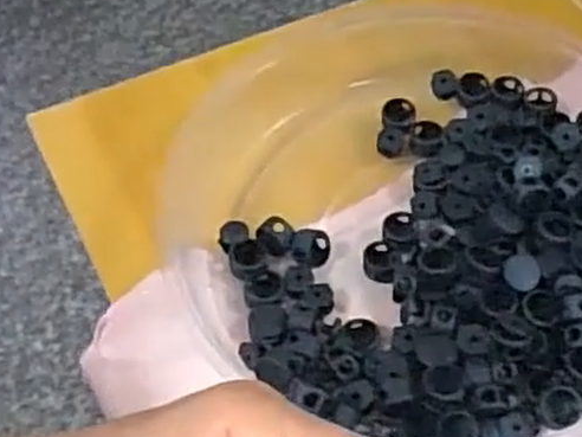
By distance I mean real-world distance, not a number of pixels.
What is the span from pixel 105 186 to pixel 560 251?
0.213 metres

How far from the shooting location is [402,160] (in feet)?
1.444

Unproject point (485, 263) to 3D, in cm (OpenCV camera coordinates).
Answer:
(8.3, 1.9, 37.5)

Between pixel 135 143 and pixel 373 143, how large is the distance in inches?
4.48

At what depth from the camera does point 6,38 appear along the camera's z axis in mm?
1330

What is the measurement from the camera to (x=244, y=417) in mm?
240

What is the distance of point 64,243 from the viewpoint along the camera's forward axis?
1.094 meters

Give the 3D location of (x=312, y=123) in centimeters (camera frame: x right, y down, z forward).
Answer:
(1.2, -4.7, 45.4)

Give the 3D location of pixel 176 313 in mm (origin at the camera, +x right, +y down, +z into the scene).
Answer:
(-49, 42, 399)

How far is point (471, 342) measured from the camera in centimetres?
36.0

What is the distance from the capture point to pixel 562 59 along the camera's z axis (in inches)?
17.40

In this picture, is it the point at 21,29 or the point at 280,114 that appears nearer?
the point at 280,114

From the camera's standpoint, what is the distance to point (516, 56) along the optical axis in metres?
0.448

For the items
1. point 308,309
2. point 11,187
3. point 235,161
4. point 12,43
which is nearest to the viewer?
point 308,309

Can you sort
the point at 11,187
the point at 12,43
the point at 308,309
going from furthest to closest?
the point at 12,43 > the point at 11,187 > the point at 308,309

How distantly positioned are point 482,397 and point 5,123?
969mm

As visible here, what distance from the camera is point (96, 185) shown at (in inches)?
17.33

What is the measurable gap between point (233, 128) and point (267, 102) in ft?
0.075

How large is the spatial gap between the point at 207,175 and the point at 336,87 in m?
0.083

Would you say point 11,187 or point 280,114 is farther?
point 11,187

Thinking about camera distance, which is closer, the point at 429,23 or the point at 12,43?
the point at 429,23

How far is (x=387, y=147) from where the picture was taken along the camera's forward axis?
436 millimetres

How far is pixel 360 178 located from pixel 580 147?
0.350 feet
